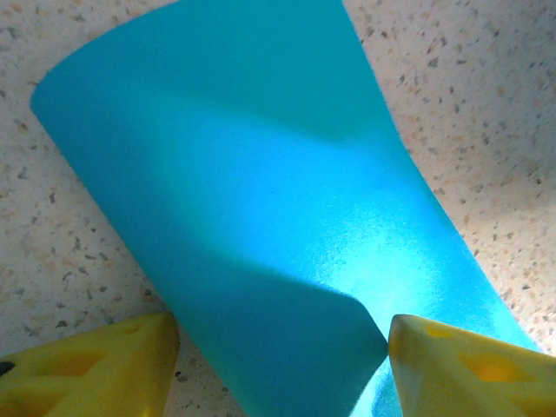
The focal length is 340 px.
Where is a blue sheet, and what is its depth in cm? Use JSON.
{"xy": [224, 126], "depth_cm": 9.4}
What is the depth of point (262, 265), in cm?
9.3
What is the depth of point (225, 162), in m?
0.09
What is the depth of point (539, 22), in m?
0.14
